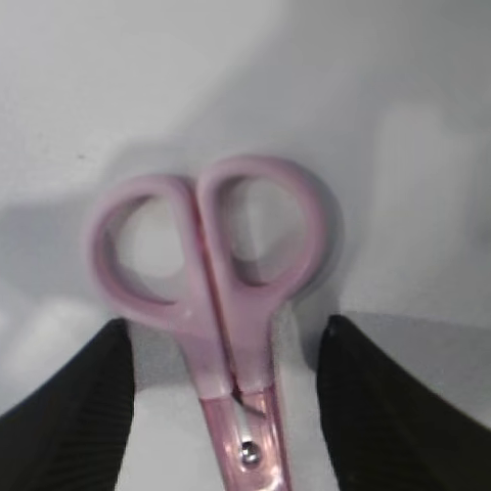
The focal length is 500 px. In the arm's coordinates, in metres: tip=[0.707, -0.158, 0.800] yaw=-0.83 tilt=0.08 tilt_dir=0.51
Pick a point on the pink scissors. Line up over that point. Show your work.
Pink scissors: pixel (212, 256)
Spot straight below the gripper: (223, 331)
Gap right in the image ≈ -0.003 m
Gap up in the image ≈ 0.020 m
Image right, in the arm's axes = (cos(yaw), sin(yaw)) = (cos(-0.83), sin(-0.83)) = (0.675, -0.738)
Image up, in the arm's axes = (-sin(yaw), cos(yaw)) = (0.738, 0.675)
Move = gap right × image right + gap up × image up = -0.003 × (0.675, -0.738) + 0.020 × (0.738, 0.675) = (0.013, 0.016) m
Goal = tip + move = (0.707, -0.158) + (0.013, 0.016) = (0.720, -0.142) m
Distance to move = √(0.013² + 0.016²) = 0.021 m
Lined up before the move (within 0.02 m)? 0.021 ≥ 0.02, so no
